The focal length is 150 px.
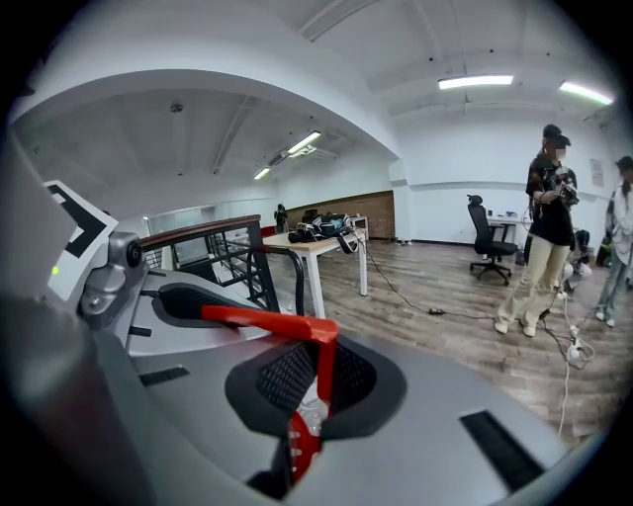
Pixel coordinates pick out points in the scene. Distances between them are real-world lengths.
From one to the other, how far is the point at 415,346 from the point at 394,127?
4.296 metres

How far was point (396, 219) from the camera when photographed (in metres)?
3.693

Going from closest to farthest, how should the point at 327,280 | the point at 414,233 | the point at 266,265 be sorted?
the point at 266,265 → the point at 327,280 → the point at 414,233

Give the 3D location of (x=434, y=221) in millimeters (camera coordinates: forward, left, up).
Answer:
(3118, -2880, 767)

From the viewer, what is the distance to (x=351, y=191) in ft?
14.537

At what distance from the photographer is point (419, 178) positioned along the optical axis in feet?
9.836

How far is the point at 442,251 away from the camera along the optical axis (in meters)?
2.650

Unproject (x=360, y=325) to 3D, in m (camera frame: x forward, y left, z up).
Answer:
(1.200, -0.362, -0.643)

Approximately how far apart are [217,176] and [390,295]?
6.966m

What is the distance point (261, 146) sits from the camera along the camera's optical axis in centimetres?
391.2

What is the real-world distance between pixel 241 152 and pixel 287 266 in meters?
4.136

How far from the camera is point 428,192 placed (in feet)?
9.887

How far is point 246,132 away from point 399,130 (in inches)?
154.83

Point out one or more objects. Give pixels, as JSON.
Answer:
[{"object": "handle", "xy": [273, 323]}]

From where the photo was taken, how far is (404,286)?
1.705m

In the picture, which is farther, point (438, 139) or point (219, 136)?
point (219, 136)

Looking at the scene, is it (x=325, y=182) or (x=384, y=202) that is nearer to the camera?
(x=384, y=202)

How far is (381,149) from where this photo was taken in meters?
2.523
